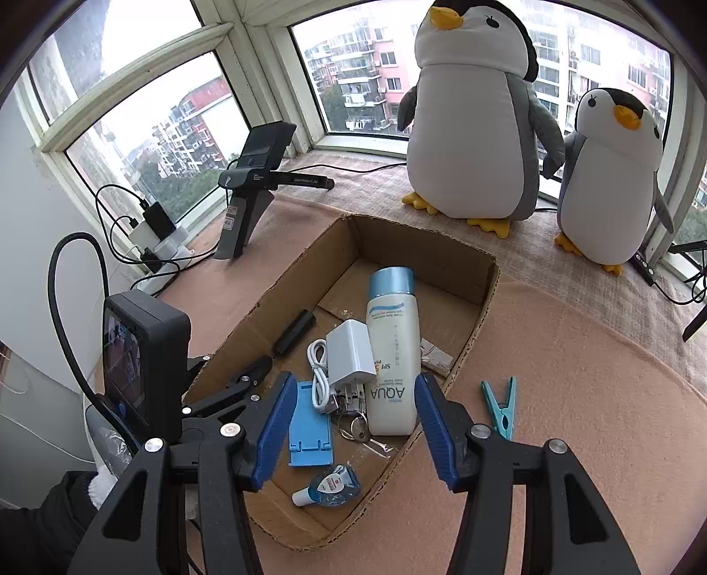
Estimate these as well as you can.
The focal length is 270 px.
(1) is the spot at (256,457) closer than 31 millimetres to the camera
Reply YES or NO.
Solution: NO
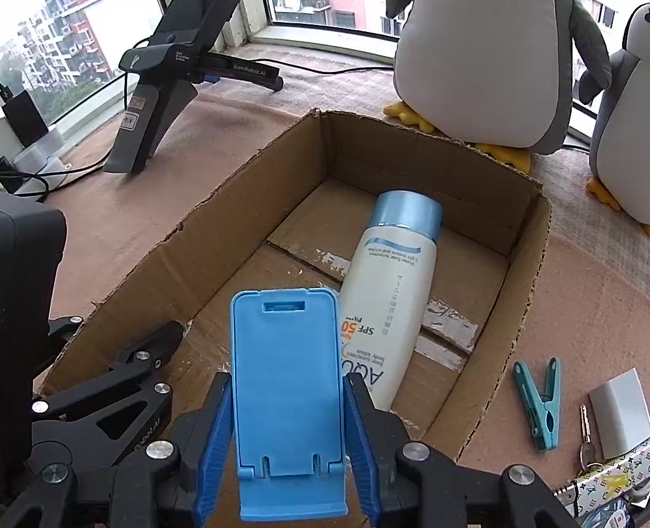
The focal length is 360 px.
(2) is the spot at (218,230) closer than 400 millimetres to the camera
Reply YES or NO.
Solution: YES
